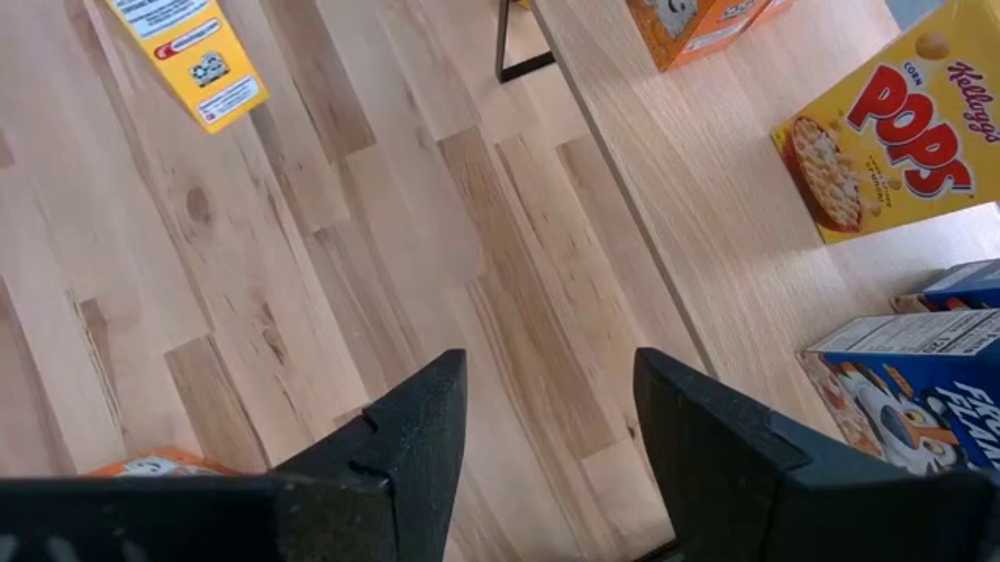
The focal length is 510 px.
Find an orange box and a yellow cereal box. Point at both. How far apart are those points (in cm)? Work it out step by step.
Orange box: pixel (689, 28), depth ≈ 24.8 cm
Yellow cereal box: pixel (886, 147), depth ≈ 22.2 cm
Difference in the image plane ≈ 10.2 cm
Depth difference = 24.8 - 22.2 = 2.6 cm
Distance = sqrt(difference in the image plane^2 + depth difference^2) = sqrt(10.2^2 + 2.6^2) = 10.5 cm
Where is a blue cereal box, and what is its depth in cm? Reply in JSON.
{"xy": [900, 369], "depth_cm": 20.8}
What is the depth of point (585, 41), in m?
0.288
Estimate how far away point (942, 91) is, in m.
0.192
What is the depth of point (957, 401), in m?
0.188
